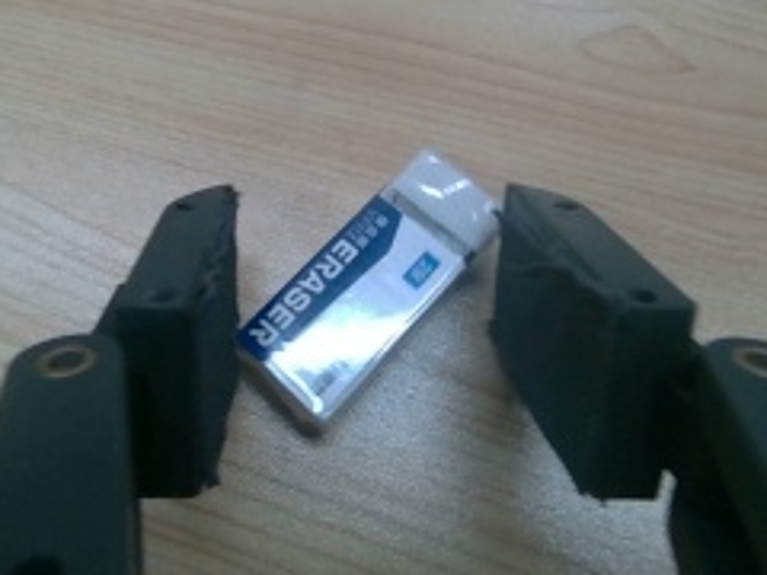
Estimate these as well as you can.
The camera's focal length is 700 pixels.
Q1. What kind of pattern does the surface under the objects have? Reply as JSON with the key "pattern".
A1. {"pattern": "wood grain"}

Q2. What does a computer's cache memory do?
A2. It keeps frequently used data close to the processor so it can be reached more quickly.

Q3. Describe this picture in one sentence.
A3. A wrapped white and blue eraser lies at an angle on a light wooden surface between the two dark jaws of a gripper.

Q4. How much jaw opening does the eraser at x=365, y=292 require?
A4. 1.7 cm

